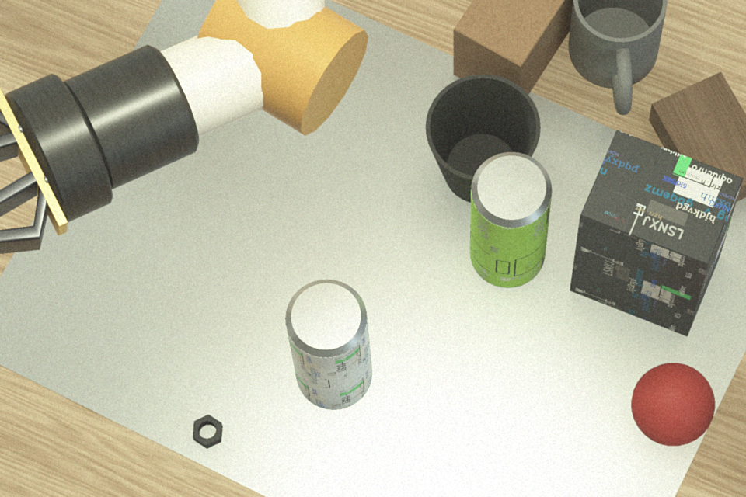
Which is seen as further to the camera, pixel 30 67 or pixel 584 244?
pixel 30 67

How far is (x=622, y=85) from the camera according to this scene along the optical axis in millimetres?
1813

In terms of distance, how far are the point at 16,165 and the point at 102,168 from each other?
0.39m

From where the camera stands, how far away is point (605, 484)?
1790 mm

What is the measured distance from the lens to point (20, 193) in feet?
4.96

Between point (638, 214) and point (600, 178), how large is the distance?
0.04 m

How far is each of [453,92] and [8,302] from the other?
1.133 ft

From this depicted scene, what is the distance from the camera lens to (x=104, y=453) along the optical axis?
71.16 inches

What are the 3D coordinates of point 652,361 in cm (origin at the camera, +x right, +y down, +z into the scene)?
(19.3, 7.8, 181.8)

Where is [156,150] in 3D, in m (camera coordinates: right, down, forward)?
(-0.126, -0.057, 1.522)

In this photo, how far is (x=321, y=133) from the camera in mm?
1880

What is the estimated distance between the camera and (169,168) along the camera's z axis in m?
1.87

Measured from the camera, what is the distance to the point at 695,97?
6.063ft

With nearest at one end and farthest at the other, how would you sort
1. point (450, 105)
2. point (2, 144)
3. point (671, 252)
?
point (2, 144), point (671, 252), point (450, 105)

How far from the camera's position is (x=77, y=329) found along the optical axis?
6.026ft

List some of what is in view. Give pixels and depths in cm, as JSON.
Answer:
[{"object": "cup", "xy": [479, 126], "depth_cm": 186.3}, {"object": "can", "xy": [509, 219], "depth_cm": 171.3}]

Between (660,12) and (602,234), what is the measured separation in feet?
0.71

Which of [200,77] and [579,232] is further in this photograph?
[579,232]
